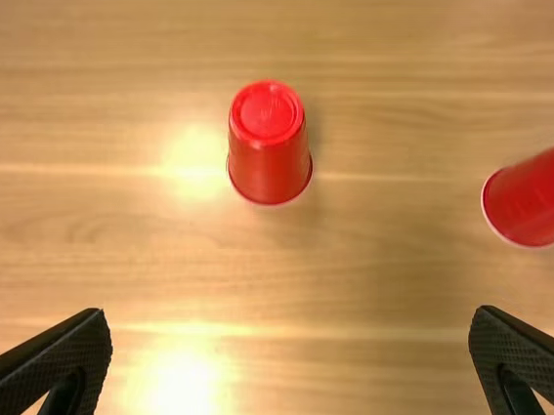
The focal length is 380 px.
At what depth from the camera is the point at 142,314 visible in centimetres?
37.7

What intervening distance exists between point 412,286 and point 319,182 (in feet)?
0.48

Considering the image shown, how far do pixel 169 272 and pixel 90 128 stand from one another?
0.19 m

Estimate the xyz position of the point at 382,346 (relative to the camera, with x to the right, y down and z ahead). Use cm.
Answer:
(10.2, 13.4, 36.8)

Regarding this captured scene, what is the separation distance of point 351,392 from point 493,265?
0.642ft

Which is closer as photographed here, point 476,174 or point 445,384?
point 445,384

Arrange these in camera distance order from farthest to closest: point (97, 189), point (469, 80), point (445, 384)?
point (469, 80), point (97, 189), point (445, 384)

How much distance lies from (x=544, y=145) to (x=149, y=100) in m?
0.46

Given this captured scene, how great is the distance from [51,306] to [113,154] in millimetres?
168

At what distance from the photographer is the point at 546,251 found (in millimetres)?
395

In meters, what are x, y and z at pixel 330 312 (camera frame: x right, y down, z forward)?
(0.053, 0.104, 0.378)

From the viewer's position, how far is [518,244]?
396 mm

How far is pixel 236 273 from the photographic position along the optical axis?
389 millimetres

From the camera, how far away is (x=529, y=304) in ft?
1.24

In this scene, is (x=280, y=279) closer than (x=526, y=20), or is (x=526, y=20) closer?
(x=280, y=279)

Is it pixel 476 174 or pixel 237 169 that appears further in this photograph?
pixel 476 174

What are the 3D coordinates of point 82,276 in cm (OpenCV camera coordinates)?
(-19.5, 7.0, 38.8)

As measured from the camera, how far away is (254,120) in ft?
1.04

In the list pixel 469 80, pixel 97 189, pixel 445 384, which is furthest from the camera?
pixel 469 80

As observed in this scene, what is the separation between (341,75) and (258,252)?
0.24 metres

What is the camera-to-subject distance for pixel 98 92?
0.45 metres

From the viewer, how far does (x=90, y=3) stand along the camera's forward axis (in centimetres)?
49.0

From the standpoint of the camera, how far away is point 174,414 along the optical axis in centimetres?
35.2
